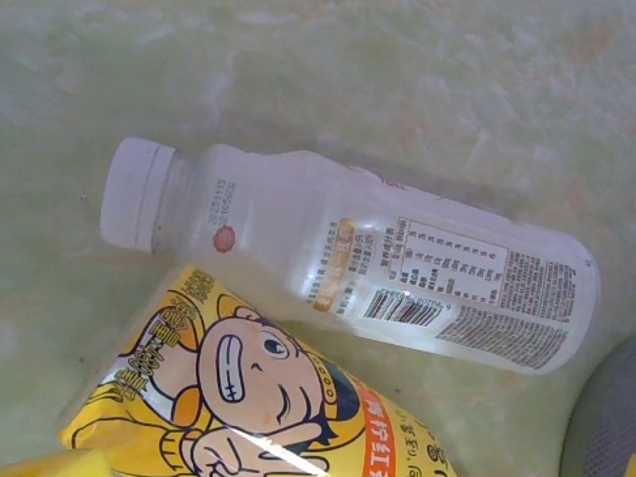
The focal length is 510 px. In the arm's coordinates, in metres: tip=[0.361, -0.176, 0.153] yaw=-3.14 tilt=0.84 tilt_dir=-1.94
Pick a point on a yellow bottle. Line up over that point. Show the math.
Yellow bottle: pixel (294, 461)
Where the gripper would land: (286, 433)
Error right in the image ≈ 0.003 m
Error up in the image ≈ -0.008 m
Image right, in the arm's axes = (cos(yaw), sin(yaw)) = (cos(-3.14), sin(-3.14)) = (-1.000, -0.002)
Image up, in the arm's axes = (-sin(yaw), cos(yaw)) = (0.002, -1.000)
Move = error right × image right + error up × image up = 0.003 × (-1.000, -0.002) + (-0.008) × (0.002, -1.000) = (-0.003, 0.008) m
Goal = tip + move = (0.361, -0.176) + (-0.003, 0.008) = (0.358, -0.168) m
Distance to move = √((-0.003)² + 0.008²) = 0.009 m
Already lined up (within 0.02 m)? 0.009 < 0.02, so yes
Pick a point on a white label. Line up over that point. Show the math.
White label: pixel (387, 275)
Where the gripper would land: (286, 433)
Error right in the image ≈ 0.036 m
Error up in the image ≈ 0.056 m
Image right, in the arm's axes = (cos(yaw), sin(yaw)) = (cos(-3.14), sin(-3.14)) = (-1.000, -0.002)
Image up, in the arm's axes = (-sin(yaw), cos(yaw)) = (0.002, -1.000)
Move = error right × image right + error up × image up = 0.036 × (-1.000, -0.002) + 0.056 × (0.002, -1.000) = (-0.036, -0.056) m
Goal = tip + move = (0.361, -0.176) + (-0.036, -0.056) = (0.325, -0.232) m
Distance to move = √((-0.036)² + (-0.056)²) = 0.067 m
Already lined up (within 0.02 m)? 0.067 ≥ 0.02, so no
